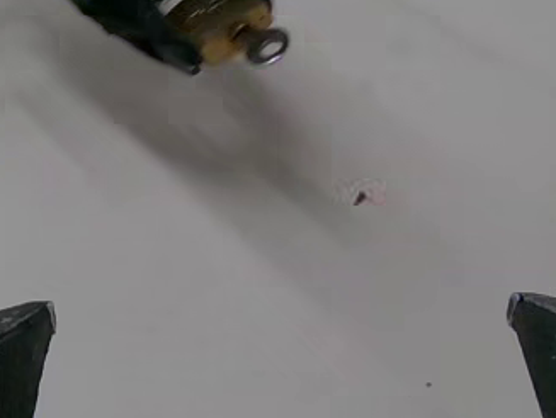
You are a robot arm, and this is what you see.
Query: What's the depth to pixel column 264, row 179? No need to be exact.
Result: 23 cm or so.
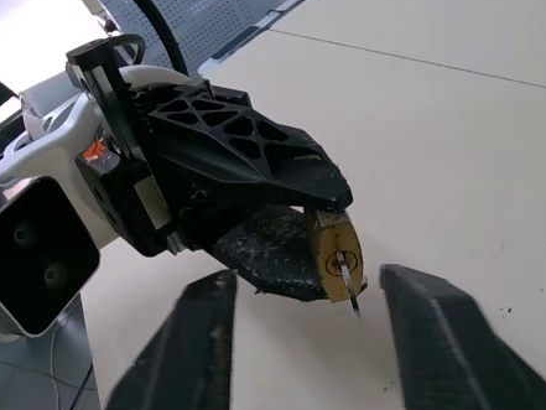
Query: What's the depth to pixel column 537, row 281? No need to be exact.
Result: 23 cm or so.
